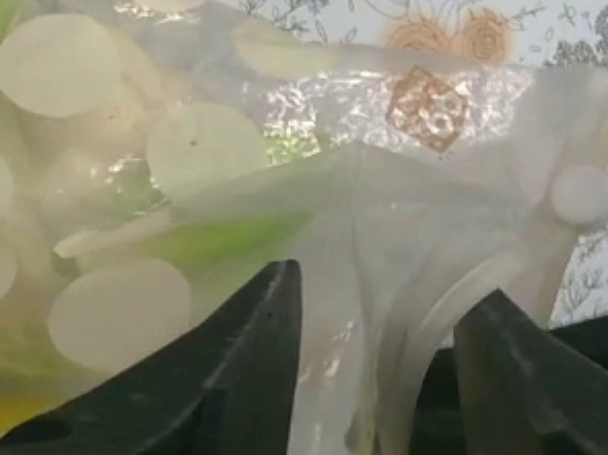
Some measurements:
camera to pixel 508,346 distance pls
Options: 0.148 meters | 0.067 meters | 0.045 meters | 0.100 meters
-> 0.100 meters
Given 0.06 meters, is pixel 233,406 nearer the camera than that?
Options: No | Yes
-> No
Please compare pixel 477,1 and pixel 58,215 and say which is nearer to the camera.
Options: pixel 58,215 | pixel 477,1
-> pixel 58,215
What's the depth of pixel 326,227 in this frame?
Options: 0.428 meters | 0.209 meters | 1.799 meters | 0.878 meters
-> 0.209 meters
depth from camera for pixel 207,176
Options: 0.134 meters | 0.208 meters
-> 0.208 meters
Between pixel 207,176 and pixel 58,124, what's the distance?
Options: 0.038 meters | 0.054 meters
-> 0.038 meters
